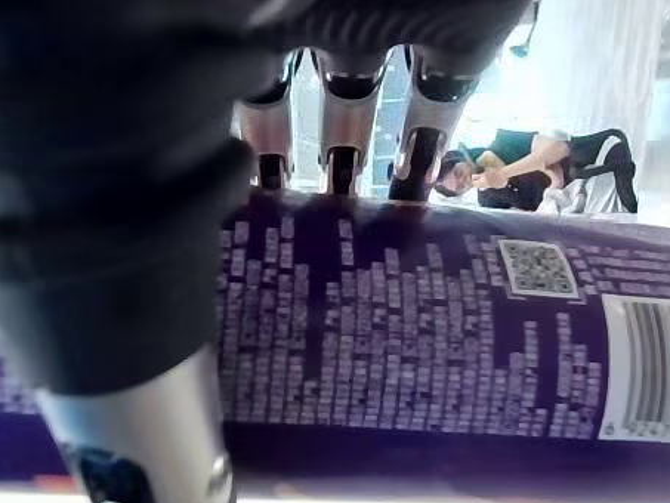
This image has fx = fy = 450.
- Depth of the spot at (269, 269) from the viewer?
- 92 millimetres
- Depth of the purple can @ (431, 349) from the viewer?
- 94 millimetres
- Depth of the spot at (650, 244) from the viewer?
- 126 millimetres
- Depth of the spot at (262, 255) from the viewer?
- 93 millimetres
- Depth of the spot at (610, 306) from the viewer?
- 107 millimetres
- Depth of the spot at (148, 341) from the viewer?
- 57 millimetres
